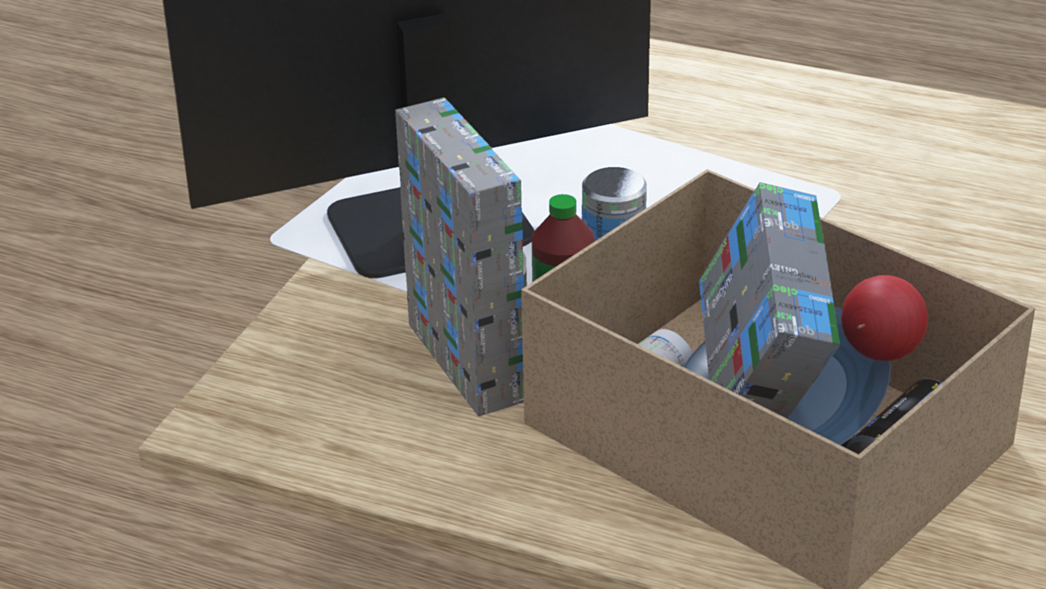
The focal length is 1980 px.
Input: 20 feet: is the spot at (x=811, y=375) farther than that from the camera? (Y/N)
Output: N
Input: I'd like the distance from the camera to the box at pixel (x=462, y=253). Round it.
Output: The camera is separated from the box at pixel (x=462, y=253) by 6 feet.
Input: For this photo, is the spot at (x=543, y=197) or the spot at (x=444, y=289) closer to the camera?
Output: Depth-wise, of the spot at (x=543, y=197) and the spot at (x=444, y=289), the nearer is the spot at (x=444, y=289).
Input: I'd like the distance from the camera to the monitor at pixel (x=371, y=61). Round it.
Output: From the viewpoint of this photo, the monitor at pixel (x=371, y=61) is 7 feet away.
Input: Along the viewing direction, how far away is the spot at (x=887, y=371)? Round it.
Output: The distance between the lens and the spot at (x=887, y=371) is 6 feet.
Input: For this image, determine the depth of the spot at (x=410, y=303). Round it.
Output: Seen from the camera, the spot at (x=410, y=303) lies at a depth of 7 feet.
Input: So how much further back is the spot at (x=926, y=31) than the spot at (x=684, y=328), then? Round it.
Output: The front-to-back separation from the spot at (x=684, y=328) back to the spot at (x=926, y=31) is 8 feet.
